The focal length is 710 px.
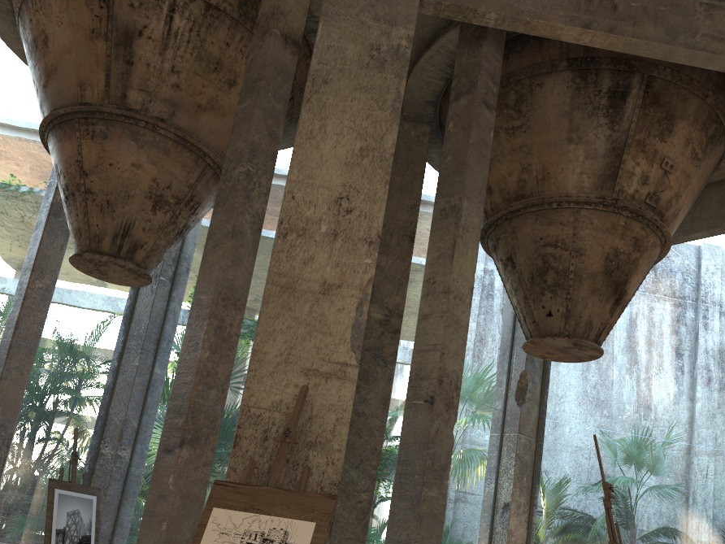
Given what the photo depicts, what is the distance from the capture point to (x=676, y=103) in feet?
23.0

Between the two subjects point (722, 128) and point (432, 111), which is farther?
point (432, 111)

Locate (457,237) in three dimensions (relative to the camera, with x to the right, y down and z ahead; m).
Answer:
(0.79, -0.28, 6.02)

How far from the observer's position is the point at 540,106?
283 inches

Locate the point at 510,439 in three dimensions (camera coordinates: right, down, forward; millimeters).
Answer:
(2019, 2278, 9550)

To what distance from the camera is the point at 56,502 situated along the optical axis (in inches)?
270

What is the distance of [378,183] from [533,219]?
3.17 m

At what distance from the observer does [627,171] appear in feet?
23.0

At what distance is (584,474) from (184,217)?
45333mm

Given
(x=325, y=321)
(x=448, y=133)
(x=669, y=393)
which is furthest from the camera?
(x=669, y=393)

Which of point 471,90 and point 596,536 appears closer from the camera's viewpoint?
point 471,90

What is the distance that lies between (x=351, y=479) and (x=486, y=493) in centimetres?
3277

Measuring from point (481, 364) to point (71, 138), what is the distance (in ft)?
133

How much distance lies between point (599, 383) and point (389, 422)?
15.4 metres

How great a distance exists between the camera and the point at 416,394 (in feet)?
18.5

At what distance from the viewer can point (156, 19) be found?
692 cm

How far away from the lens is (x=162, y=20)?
6.93m

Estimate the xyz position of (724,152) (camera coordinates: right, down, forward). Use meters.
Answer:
(3.84, -1.25, 7.81)

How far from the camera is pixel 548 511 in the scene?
4571cm

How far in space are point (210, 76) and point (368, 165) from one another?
10.6 ft

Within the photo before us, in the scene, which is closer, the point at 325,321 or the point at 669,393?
the point at 325,321

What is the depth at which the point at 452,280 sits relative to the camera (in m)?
5.88

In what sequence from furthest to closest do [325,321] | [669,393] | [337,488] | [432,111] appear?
[669,393], [432,111], [325,321], [337,488]
